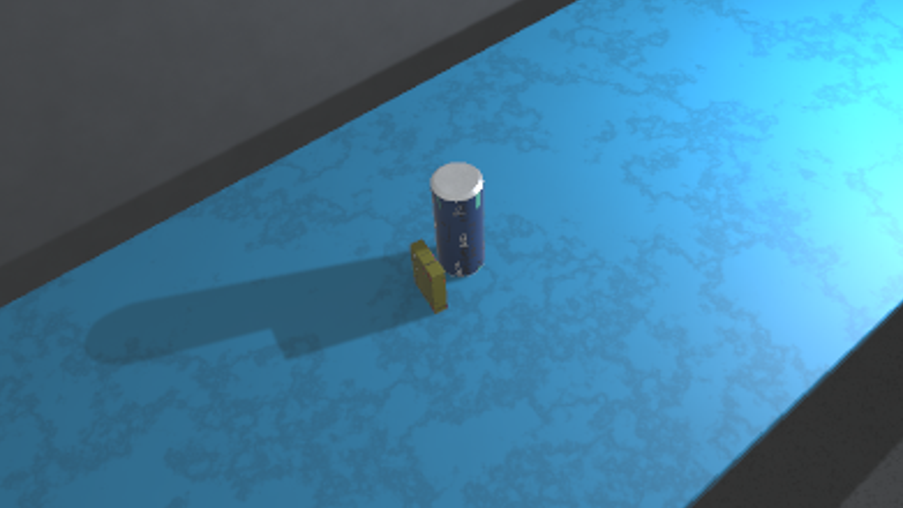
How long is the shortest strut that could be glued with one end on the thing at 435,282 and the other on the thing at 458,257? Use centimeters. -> 2 centimeters
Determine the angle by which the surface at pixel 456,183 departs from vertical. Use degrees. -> 88°
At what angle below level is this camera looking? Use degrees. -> 52°
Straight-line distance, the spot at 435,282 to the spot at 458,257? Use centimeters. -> 5 centimeters
